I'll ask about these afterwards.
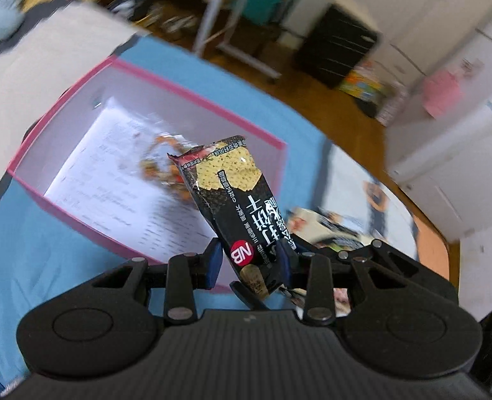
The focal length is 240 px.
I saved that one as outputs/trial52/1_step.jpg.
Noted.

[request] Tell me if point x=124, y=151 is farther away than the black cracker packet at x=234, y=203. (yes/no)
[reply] Yes
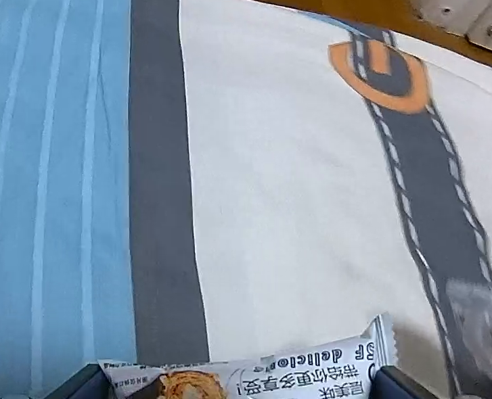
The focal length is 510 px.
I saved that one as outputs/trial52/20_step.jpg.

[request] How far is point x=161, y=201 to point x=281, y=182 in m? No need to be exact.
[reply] 0.06 metres
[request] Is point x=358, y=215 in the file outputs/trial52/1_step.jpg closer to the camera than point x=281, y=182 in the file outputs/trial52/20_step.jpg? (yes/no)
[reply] No
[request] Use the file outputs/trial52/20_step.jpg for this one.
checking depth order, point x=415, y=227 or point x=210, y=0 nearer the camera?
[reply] Point x=415, y=227
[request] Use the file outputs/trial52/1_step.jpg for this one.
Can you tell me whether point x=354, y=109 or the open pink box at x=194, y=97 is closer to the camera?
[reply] The open pink box at x=194, y=97
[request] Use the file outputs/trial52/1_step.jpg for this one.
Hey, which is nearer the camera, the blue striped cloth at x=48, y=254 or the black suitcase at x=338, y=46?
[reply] The blue striped cloth
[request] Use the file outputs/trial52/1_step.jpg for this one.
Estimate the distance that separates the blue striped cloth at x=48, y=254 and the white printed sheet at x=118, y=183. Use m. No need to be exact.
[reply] 0.14 metres
